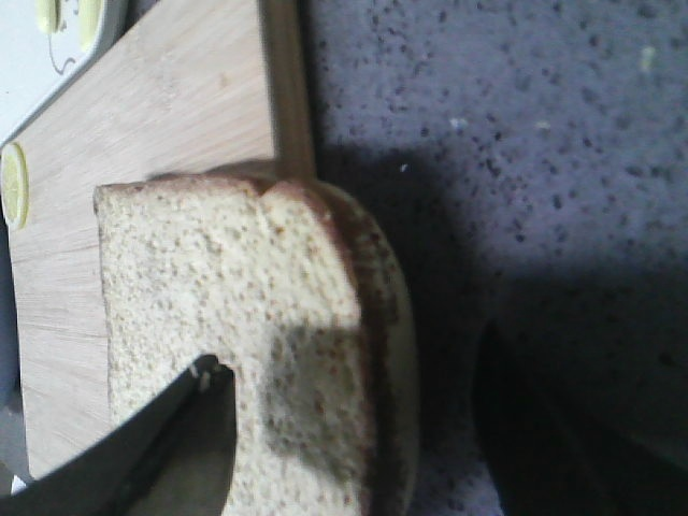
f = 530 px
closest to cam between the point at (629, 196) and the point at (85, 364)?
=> point at (629, 196)
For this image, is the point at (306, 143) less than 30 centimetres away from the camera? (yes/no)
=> yes
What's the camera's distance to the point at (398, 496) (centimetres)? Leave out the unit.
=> 11.9
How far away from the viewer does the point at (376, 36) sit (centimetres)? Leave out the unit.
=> 14.7
